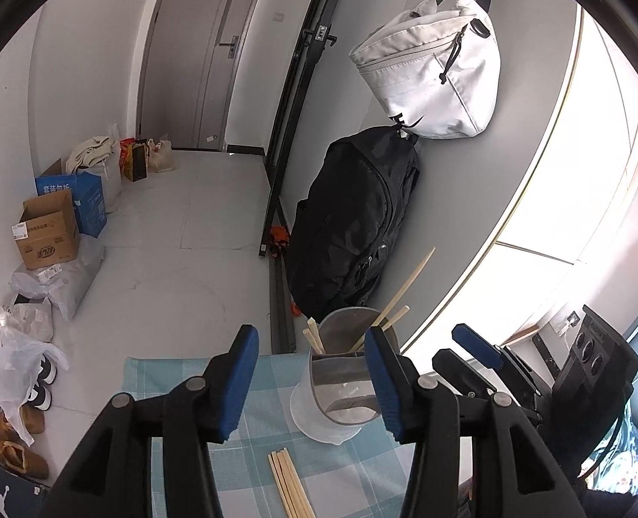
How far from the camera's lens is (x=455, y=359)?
0.152 metres

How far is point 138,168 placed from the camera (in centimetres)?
143.2

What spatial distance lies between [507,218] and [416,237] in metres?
0.203

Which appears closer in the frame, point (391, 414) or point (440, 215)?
point (391, 414)

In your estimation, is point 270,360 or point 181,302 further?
point 181,302

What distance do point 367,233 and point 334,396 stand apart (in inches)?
11.45

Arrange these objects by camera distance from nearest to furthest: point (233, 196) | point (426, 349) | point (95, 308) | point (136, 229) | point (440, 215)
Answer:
point (440, 215) → point (426, 349) → point (95, 308) → point (136, 229) → point (233, 196)

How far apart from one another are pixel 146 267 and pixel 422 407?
1195 millimetres

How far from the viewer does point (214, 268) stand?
3.605ft

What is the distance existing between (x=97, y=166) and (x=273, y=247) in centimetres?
101.7

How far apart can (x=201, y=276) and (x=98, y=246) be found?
1.726 ft

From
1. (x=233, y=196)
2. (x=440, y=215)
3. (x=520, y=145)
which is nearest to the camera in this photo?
(x=520, y=145)

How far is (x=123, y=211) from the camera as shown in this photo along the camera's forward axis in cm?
119.2

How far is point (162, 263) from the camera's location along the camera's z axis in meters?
1.022

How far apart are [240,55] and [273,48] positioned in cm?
28.4

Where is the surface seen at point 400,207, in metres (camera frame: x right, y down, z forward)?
(0.156, -0.099, 0.484)

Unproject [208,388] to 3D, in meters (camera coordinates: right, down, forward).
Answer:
(-0.036, 0.042, 0.073)

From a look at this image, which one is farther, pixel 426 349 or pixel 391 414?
pixel 426 349

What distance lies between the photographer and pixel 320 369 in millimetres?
280

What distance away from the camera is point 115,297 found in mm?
806

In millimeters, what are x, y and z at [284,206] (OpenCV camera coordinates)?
(-196, -304, 1505)

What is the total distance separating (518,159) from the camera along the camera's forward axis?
0.289 metres

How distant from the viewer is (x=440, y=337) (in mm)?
583
